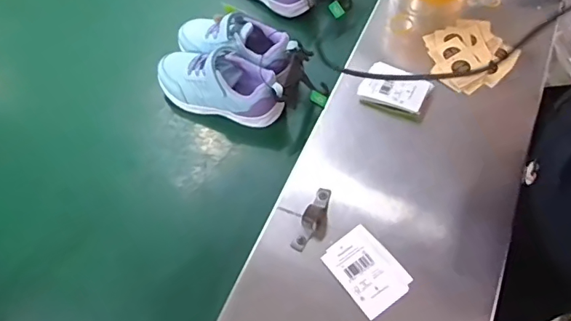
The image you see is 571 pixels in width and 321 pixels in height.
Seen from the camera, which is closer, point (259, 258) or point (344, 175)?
point (259, 258)

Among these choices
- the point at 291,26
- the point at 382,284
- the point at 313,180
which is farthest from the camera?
the point at 291,26

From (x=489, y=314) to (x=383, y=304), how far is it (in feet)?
0.325

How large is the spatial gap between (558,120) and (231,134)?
14.95 inches

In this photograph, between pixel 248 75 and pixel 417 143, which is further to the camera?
pixel 248 75

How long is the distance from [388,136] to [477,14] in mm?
275

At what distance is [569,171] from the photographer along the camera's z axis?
45.7cm

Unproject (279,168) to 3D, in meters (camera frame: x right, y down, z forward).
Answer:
(-0.008, 0.011, 0.577)

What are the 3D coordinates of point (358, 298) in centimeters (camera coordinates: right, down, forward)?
(7.2, 13.6, 45.4)

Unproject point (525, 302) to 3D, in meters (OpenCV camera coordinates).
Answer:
(0.495, 0.293, 0.962)

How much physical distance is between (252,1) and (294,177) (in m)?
0.333

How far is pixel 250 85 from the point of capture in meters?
0.607

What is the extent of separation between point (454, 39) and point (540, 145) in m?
0.182

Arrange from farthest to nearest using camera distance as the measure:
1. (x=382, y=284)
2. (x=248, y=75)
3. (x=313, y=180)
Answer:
(x=248, y=75) > (x=313, y=180) > (x=382, y=284)

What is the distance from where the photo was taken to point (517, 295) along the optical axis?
0.960 metres

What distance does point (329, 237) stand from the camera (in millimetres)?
494

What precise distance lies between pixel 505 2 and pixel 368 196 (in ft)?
1.219

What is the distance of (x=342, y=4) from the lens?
2.238 feet

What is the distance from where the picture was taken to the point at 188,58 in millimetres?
609

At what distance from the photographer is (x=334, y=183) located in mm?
529

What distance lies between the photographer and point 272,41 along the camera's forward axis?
0.629 metres

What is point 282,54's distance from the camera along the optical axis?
0.593 meters

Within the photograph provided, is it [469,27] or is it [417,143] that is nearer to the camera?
[417,143]
